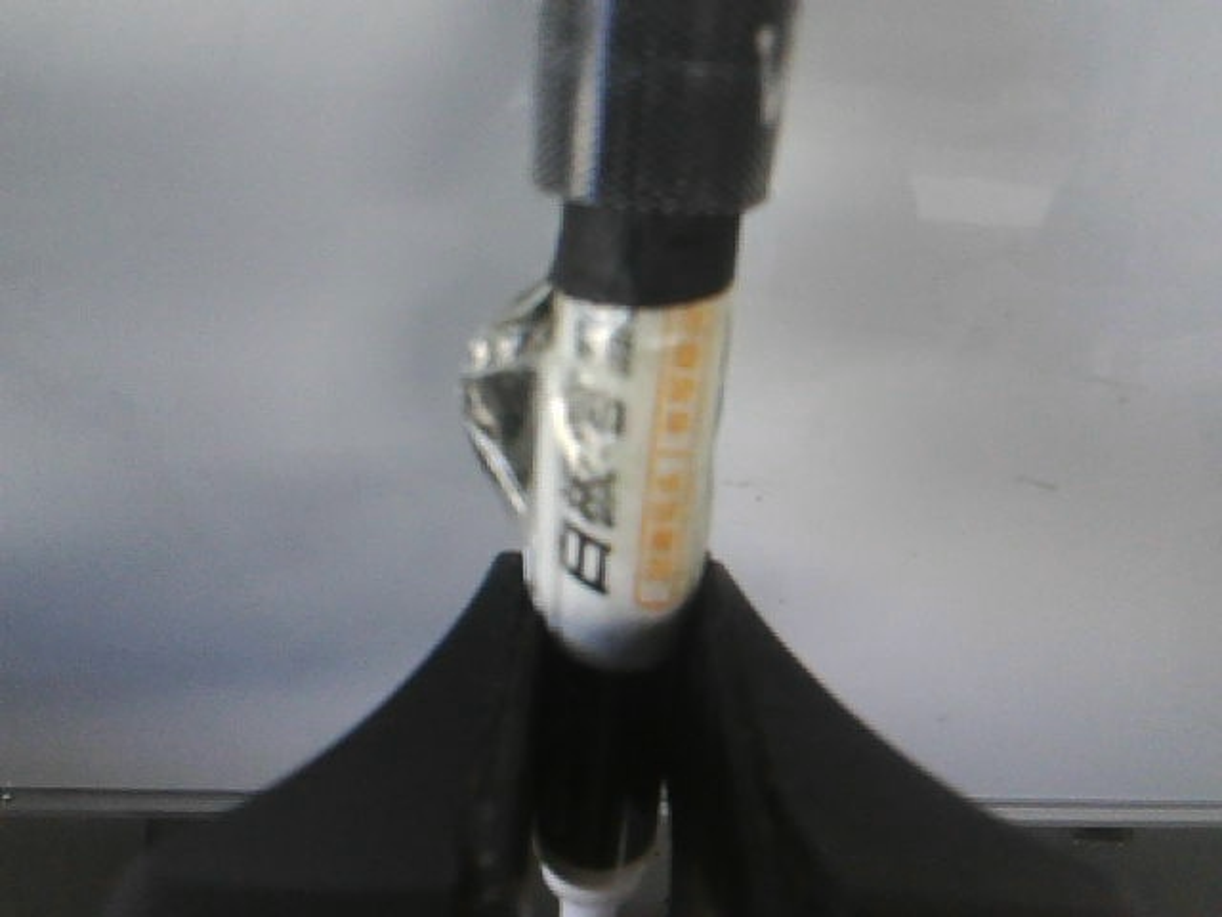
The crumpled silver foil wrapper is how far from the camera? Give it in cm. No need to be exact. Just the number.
10
